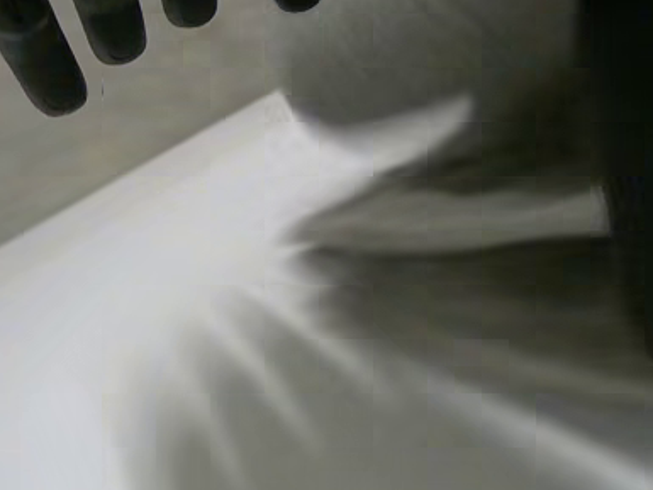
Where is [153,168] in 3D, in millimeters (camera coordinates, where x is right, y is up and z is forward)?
(-161, 71, 622)

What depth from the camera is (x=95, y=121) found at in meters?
0.637

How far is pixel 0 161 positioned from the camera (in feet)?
1.995

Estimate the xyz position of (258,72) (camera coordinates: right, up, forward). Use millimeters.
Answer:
(-71, 180, 696)

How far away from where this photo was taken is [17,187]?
61.8cm

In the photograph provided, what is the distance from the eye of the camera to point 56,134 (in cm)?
62.4

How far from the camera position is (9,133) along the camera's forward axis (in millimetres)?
606

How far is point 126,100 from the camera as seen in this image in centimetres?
64.5

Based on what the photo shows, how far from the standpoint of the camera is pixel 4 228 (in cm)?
61.9

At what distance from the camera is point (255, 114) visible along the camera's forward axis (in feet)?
2.103

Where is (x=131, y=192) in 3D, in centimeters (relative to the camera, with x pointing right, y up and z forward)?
(-16.7, 4.5, 56.9)

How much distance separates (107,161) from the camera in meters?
0.649
